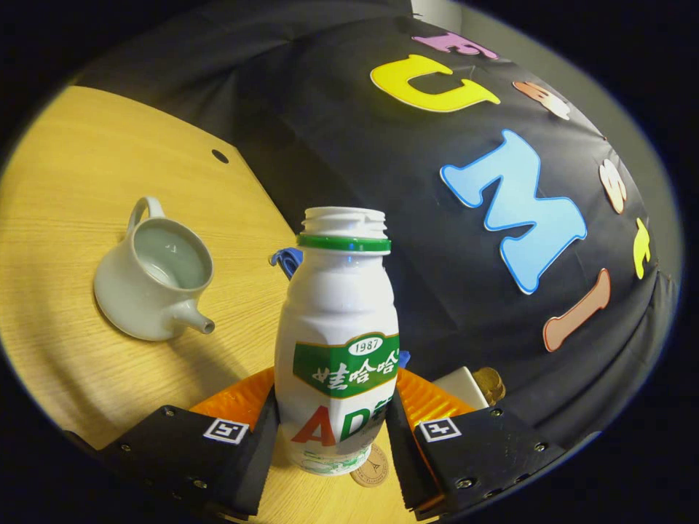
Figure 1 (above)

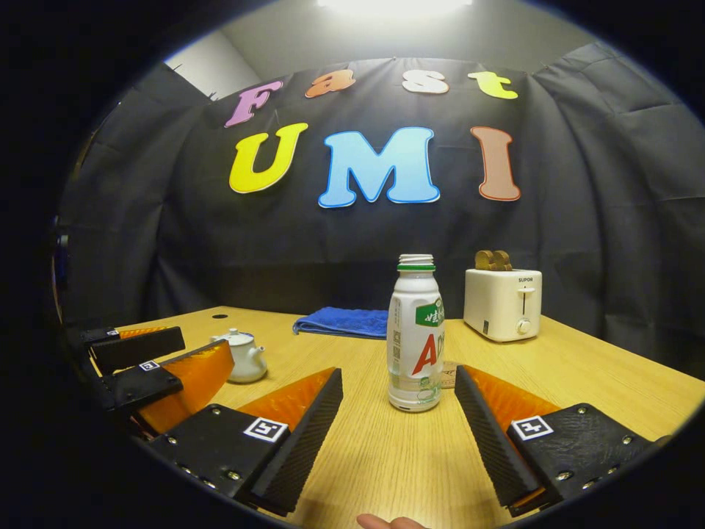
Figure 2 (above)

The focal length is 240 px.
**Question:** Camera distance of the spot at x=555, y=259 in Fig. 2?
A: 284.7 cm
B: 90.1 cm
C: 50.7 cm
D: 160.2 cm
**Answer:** C

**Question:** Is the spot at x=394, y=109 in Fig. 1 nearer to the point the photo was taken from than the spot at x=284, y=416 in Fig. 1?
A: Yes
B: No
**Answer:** B

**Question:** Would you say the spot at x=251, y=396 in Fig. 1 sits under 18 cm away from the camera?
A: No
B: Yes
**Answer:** B

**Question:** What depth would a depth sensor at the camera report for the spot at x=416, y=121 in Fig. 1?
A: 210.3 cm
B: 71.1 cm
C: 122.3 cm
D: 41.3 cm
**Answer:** D

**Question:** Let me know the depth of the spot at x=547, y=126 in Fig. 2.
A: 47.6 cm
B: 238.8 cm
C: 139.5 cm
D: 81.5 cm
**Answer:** A

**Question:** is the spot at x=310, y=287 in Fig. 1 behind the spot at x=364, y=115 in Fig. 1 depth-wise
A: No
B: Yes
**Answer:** A

